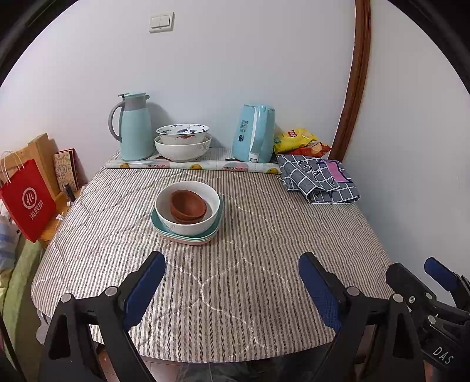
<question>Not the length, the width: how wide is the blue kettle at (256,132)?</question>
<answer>Around 13.1 cm.</answer>
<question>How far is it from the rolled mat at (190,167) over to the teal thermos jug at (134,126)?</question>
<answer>Around 24.4 cm.</answer>
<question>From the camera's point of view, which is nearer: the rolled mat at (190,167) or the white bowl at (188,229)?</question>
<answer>The white bowl.</answer>
